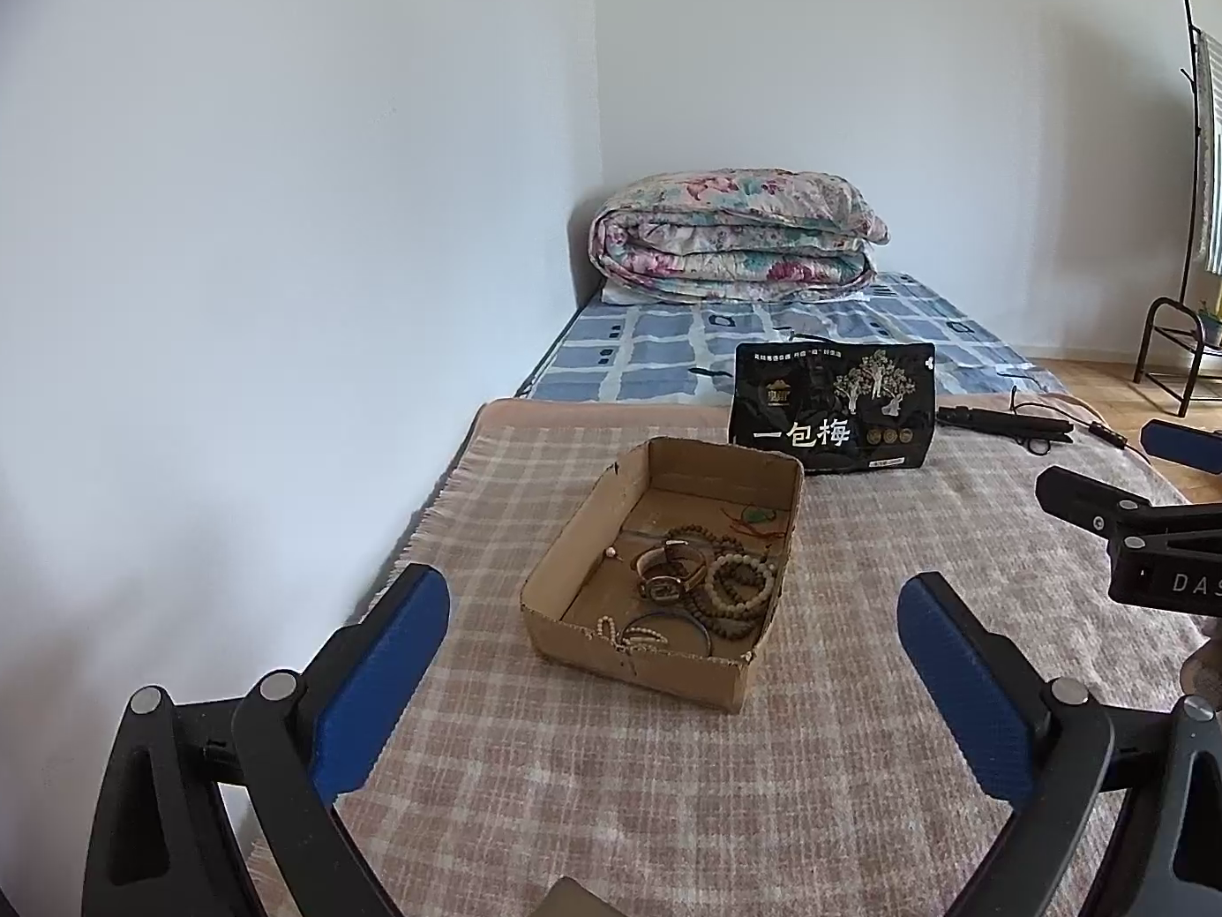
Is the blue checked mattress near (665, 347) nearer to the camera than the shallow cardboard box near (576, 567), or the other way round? shallow cardboard box
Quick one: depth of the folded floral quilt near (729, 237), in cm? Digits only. 128.1
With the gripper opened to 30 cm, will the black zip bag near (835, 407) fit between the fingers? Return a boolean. True
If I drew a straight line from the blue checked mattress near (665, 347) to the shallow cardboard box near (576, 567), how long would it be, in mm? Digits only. 672
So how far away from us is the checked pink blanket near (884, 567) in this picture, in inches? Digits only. 18.0
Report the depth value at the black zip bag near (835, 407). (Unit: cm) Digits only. 58.4
